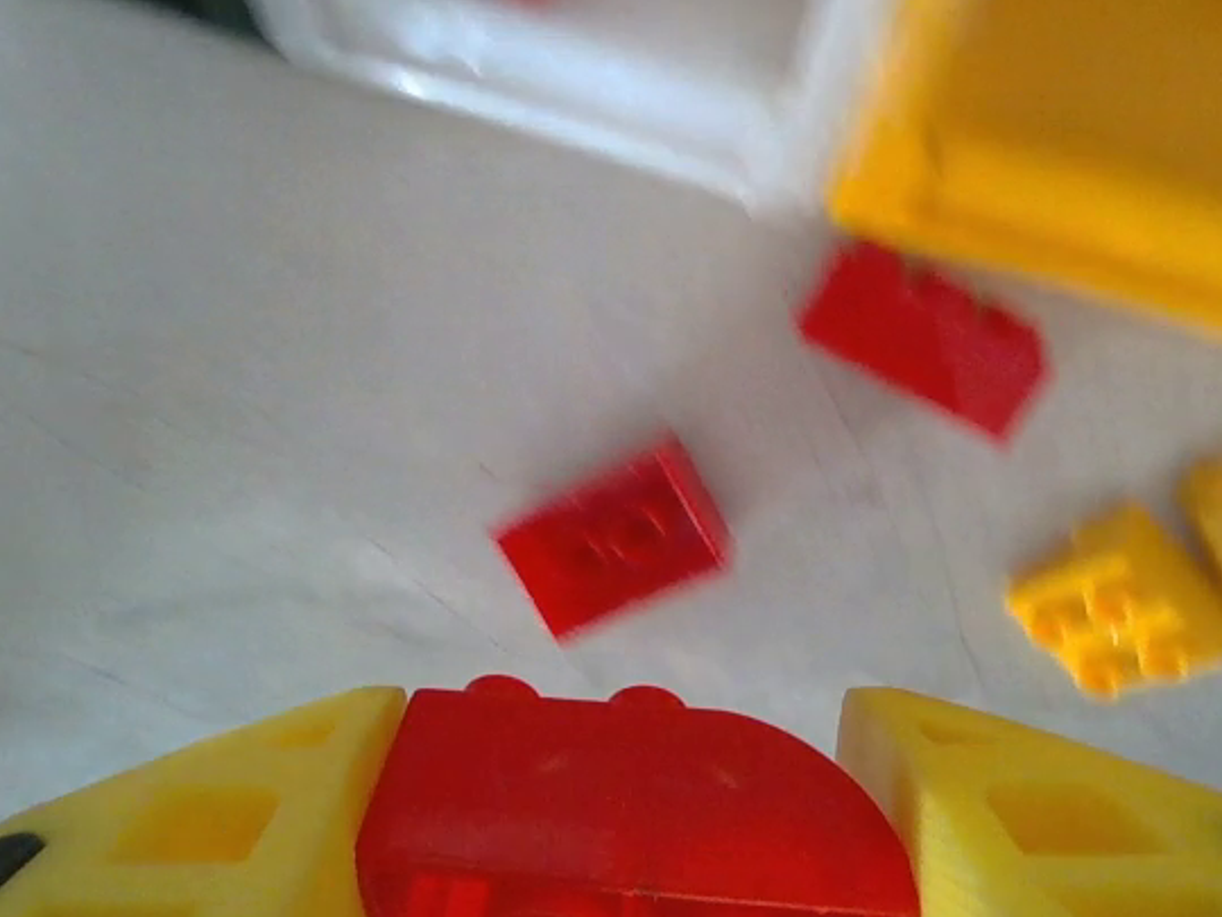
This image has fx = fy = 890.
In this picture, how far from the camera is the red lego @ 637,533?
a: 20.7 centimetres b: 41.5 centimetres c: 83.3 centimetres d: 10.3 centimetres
a

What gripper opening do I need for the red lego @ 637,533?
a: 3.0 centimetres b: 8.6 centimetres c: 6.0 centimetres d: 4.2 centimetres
a

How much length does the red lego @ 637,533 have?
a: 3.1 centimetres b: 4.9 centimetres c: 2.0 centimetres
b

